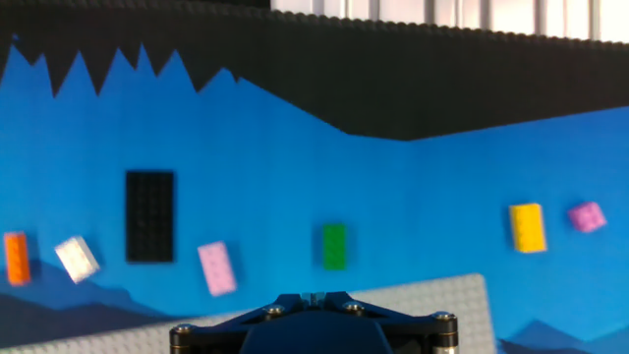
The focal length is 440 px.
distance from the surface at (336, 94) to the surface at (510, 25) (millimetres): 135
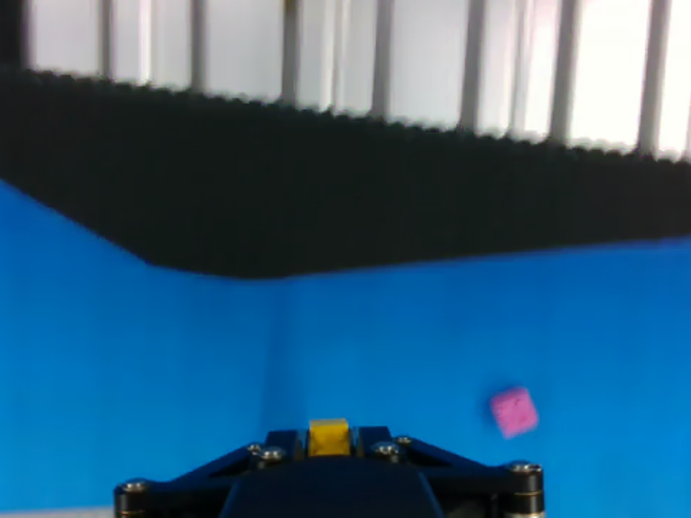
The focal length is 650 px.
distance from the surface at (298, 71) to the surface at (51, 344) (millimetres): 170
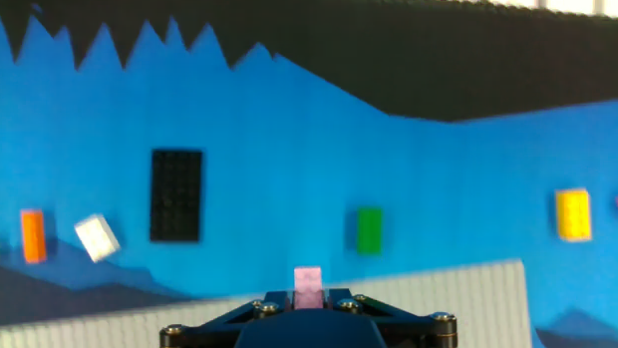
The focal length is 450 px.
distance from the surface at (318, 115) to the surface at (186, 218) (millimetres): 110
